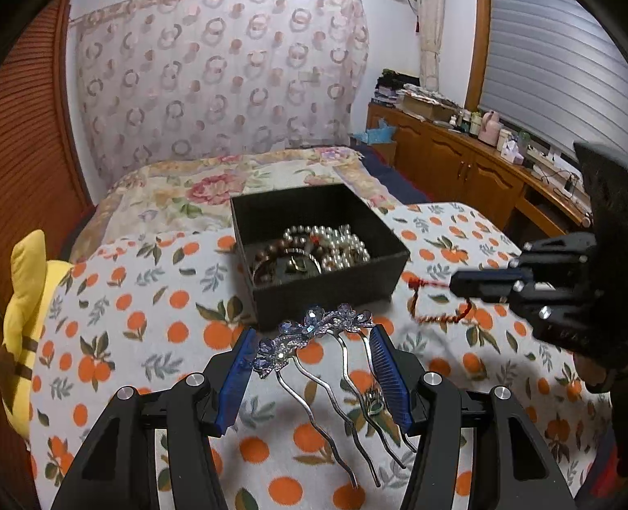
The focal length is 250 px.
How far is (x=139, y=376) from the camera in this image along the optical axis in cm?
14.5

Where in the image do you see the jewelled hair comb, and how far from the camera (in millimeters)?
[314,329], 116 millimeters

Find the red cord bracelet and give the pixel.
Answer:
(436, 303)

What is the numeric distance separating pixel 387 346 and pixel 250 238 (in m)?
0.207

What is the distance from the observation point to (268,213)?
26.4 cm

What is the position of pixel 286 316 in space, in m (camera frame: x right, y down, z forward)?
(-0.021, 0.047, 0.187)

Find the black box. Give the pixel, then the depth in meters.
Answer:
(327, 283), 0.177 meters

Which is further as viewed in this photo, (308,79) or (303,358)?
(308,79)

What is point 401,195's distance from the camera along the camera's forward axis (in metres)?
1.002

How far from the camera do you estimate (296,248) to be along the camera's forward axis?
0.260 m

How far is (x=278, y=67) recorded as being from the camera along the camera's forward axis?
1.494m

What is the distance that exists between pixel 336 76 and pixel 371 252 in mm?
2012

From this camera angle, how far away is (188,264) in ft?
0.798

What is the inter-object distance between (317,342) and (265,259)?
85mm

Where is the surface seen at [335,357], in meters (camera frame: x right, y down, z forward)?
(0.017, 0.079, 0.180)

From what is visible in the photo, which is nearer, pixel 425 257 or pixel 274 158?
pixel 425 257

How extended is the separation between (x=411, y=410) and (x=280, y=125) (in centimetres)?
209.7

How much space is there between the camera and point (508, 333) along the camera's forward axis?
0.650ft

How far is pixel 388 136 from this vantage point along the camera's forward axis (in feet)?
5.645

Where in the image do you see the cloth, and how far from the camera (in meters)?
(152,316), 0.190 meters

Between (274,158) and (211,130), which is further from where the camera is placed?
(211,130)
